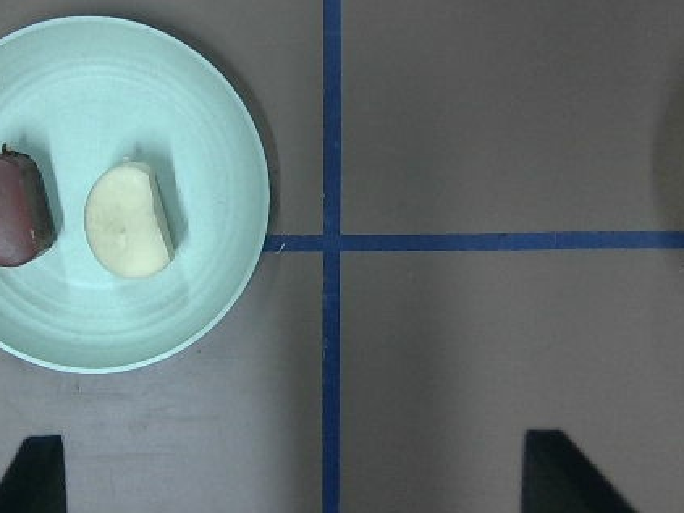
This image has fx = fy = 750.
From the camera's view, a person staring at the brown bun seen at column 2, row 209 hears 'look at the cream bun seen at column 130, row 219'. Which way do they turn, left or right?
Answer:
right
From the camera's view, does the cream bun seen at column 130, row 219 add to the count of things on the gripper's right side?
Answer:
no
